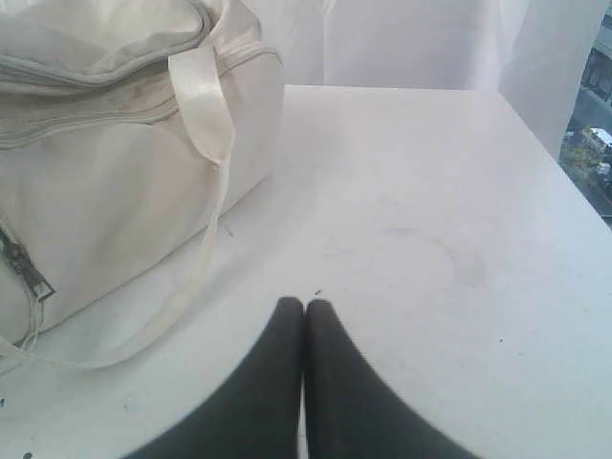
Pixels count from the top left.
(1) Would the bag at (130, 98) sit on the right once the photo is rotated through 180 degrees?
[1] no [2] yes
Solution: [2]
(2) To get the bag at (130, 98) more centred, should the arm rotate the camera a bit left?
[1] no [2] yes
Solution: [2]
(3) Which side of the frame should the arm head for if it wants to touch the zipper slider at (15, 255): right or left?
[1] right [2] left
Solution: [2]
